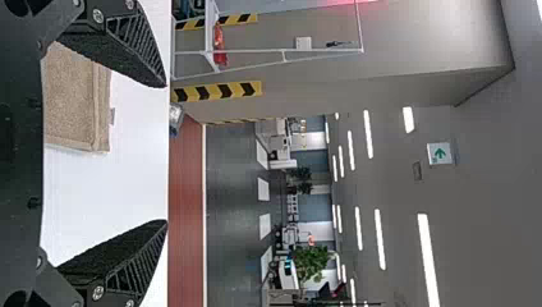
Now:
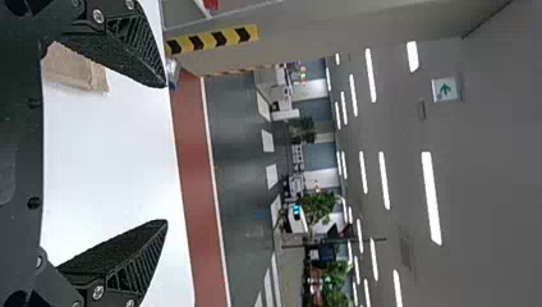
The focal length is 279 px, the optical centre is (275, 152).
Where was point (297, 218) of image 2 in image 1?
[288, 272]
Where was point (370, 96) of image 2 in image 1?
[367, 153]
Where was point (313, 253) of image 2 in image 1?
out of view
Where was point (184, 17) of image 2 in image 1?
[194, 70]
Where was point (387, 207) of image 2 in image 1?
[383, 268]
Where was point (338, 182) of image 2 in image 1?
[332, 236]
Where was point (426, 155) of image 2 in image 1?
[422, 217]
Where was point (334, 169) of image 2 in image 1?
[329, 222]
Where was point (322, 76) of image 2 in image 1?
[321, 129]
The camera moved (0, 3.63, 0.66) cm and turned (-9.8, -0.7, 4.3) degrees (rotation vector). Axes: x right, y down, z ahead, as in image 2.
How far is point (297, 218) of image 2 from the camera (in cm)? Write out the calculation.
Match in image 1: (288, 272)
Lens distortion: small
With the camera's turn undone = (288, 272) rotated by (9.8, 0.7, -4.3) degrees = (297, 218)
Shift in x = 297 - 297 = 0 px, too small to triangulate
Depth ~ 724.1 cm
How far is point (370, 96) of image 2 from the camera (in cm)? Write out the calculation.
Match in image 1: (367, 153)
Lens distortion: small
With the camera's turn undone = (367, 153) rotated by (9.8, 0.7, -4.3) degrees = (370, 98)
Shift in y = 98 - 96 = 2 px, too small to triangulate
Depth ~ 669.6 cm
